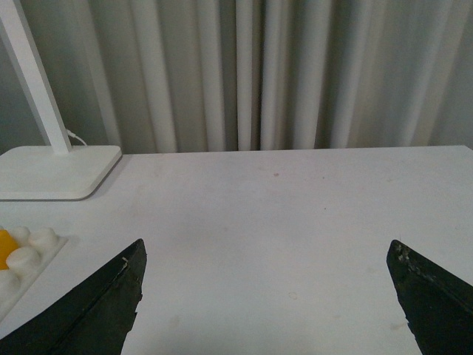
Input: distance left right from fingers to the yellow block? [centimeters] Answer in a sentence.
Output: My estimate is 24.4 cm to the left.
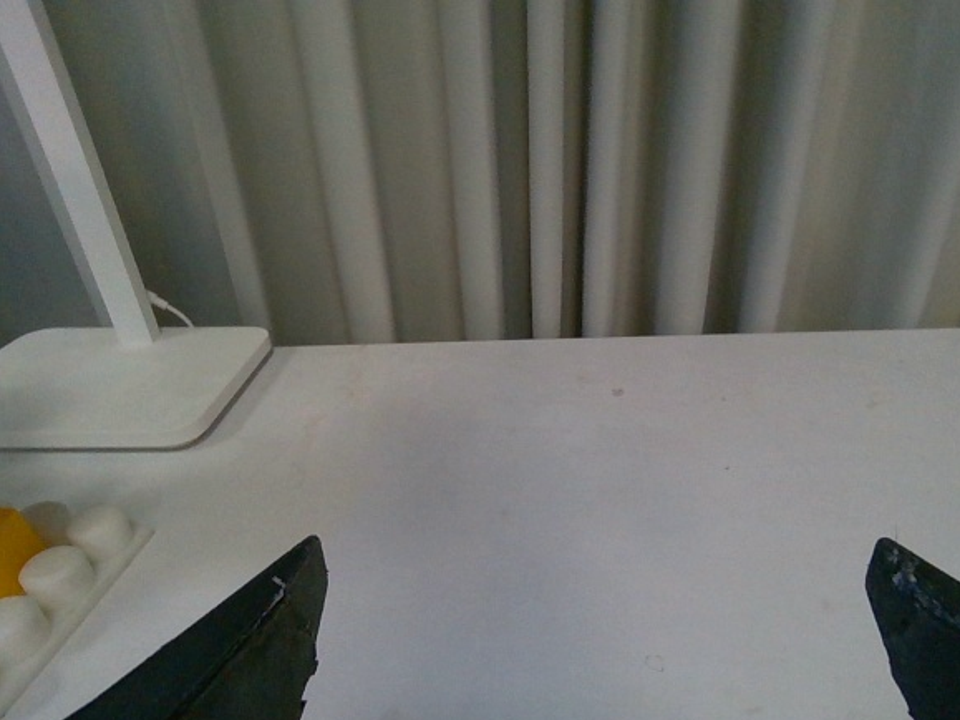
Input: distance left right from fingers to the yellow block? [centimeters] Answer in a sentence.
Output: My estimate is 24.6 cm to the left.
